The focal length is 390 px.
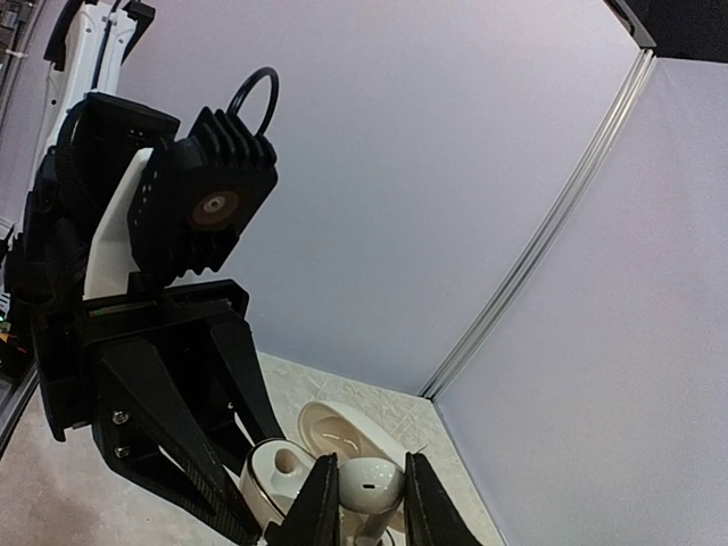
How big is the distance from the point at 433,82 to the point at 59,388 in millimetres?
628

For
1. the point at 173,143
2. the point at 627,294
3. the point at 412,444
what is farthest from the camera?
the point at 412,444

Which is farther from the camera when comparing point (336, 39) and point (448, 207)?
point (448, 207)

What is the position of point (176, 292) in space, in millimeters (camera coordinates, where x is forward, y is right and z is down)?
(152, -80, 9)

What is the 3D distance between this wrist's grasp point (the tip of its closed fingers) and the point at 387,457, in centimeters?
0.8

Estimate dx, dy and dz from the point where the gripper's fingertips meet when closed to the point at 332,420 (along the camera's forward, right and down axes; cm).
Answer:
(1.9, -1.1, -0.7)

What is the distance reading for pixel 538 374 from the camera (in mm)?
646

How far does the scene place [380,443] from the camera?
0.10 meters

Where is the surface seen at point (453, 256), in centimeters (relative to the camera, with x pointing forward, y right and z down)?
(73.3, 16.9, -2.9)

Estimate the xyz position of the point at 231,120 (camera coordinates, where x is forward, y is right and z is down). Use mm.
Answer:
(105, -40, -45)

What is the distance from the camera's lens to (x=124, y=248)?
12.5 centimetres

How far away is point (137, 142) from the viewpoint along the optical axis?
0.522 ft

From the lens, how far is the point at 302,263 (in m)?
0.67

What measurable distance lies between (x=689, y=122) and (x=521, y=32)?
35.9cm

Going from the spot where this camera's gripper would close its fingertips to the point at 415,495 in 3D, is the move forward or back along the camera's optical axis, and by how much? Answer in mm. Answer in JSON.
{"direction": "back", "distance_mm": 21}

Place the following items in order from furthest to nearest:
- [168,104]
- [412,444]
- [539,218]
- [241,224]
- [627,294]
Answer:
[539,218] → [412,444] → [627,294] → [168,104] → [241,224]

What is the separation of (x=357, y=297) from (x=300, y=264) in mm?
128

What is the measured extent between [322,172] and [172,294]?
1.592ft

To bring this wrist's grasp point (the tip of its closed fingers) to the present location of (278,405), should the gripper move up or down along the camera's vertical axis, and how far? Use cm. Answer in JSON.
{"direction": "down", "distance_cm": 15.4}

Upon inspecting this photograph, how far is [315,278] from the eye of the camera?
2.254 ft

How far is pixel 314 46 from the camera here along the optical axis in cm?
51.2

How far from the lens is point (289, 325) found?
2.354 feet

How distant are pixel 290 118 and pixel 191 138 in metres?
0.51

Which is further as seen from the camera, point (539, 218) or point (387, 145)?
point (539, 218)

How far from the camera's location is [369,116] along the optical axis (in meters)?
0.58

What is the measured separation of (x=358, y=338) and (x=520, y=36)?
2.142ft

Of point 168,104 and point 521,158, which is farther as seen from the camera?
point 521,158
